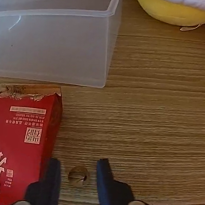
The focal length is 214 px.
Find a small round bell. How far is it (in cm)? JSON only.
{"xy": [78, 176], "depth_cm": 13.6}
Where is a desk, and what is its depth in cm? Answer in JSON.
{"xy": [184, 126], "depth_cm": 15.3}
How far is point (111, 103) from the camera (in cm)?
17.6
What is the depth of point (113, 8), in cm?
13.6
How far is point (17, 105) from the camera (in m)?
0.148
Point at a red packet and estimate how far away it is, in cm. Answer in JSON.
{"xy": [11, 146], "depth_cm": 13.6}
